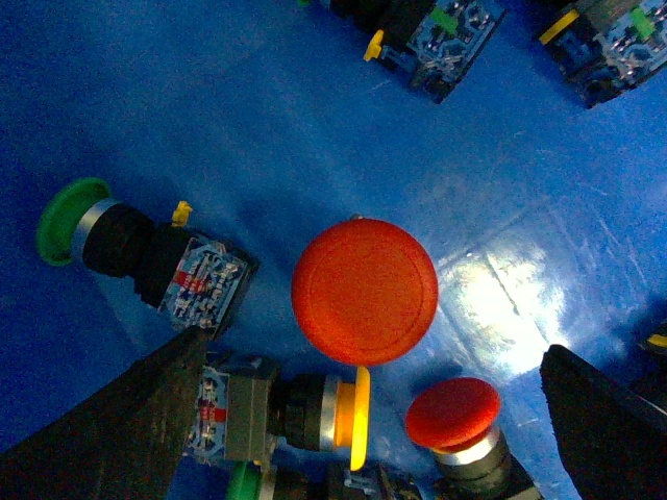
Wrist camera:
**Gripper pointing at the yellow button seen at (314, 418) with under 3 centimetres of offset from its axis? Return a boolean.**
false

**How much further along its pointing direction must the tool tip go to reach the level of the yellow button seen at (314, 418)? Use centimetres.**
The yellow button seen at (314, 418) is 2.6 centimetres ahead.

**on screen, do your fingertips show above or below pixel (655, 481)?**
In the picture, the fingertips are above pixel (655, 481).

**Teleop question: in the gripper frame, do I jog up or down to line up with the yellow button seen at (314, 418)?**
In the end effector's frame, the vertical direction toward the yellow button seen at (314, 418) is down.

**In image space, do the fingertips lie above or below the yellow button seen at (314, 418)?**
The fingertips appear above the yellow button seen at (314, 418) in the camera image.

